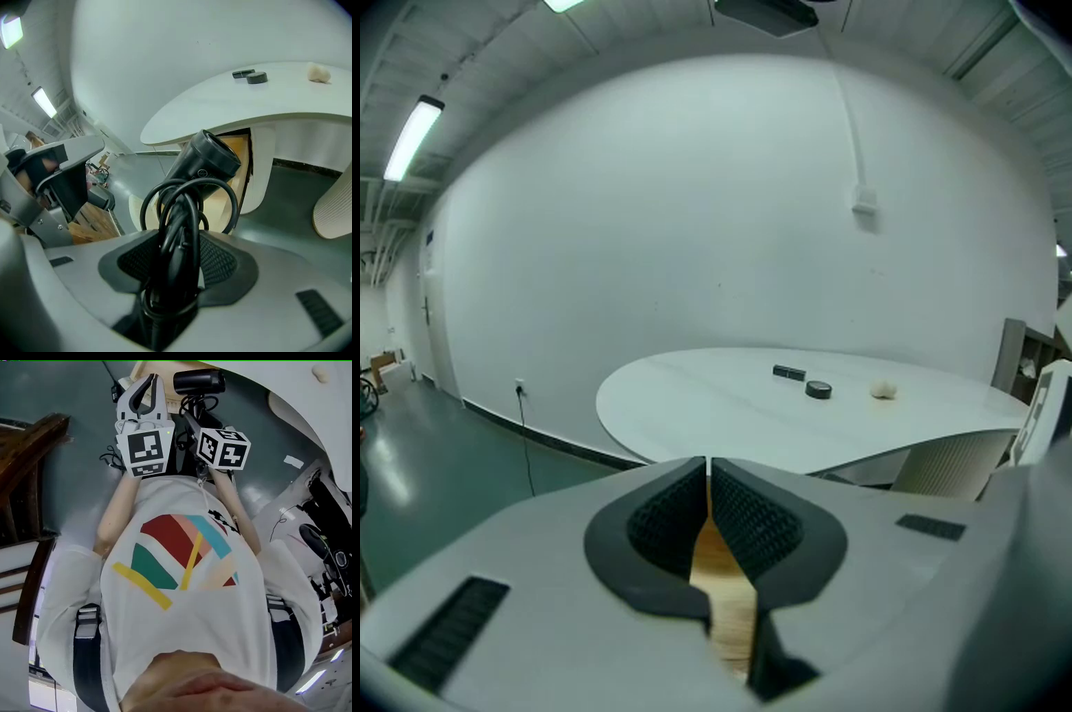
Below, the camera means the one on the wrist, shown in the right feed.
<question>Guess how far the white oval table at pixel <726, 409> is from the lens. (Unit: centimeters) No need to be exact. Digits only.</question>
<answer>32</answer>
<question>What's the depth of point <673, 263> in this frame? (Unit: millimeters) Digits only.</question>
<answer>741</answer>
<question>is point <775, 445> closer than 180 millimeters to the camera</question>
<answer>no</answer>
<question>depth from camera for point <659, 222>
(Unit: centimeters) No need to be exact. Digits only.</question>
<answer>71</answer>
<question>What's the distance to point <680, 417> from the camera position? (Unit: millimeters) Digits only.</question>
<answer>289</answer>
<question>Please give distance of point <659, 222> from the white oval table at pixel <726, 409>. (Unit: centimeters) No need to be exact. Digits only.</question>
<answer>74</answer>
